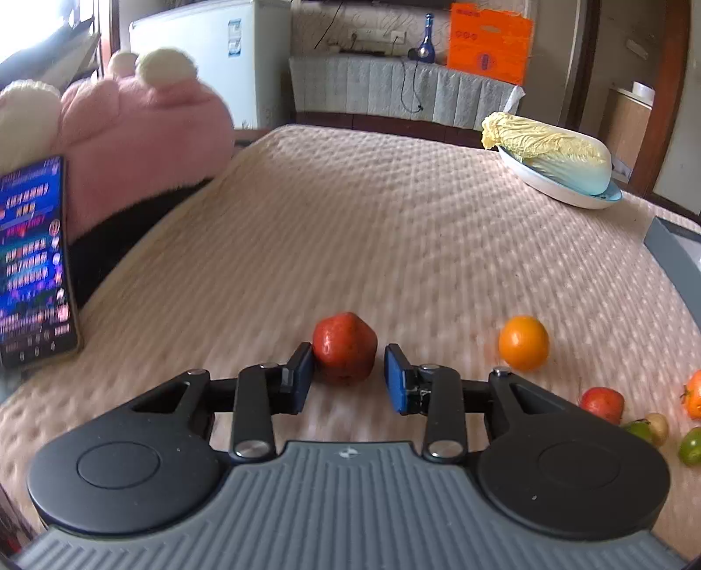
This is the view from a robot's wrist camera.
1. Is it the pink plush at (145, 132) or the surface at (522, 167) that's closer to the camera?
the pink plush at (145, 132)
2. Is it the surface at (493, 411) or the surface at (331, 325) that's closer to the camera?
the surface at (493, 411)
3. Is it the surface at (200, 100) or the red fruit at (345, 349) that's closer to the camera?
the red fruit at (345, 349)
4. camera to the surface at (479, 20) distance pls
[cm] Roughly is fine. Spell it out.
one hundred twelve centimetres
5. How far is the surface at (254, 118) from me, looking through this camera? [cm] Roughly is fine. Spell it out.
one hundred forty-eight centimetres
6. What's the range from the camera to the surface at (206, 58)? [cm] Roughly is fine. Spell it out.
one hundred twenty-seven centimetres
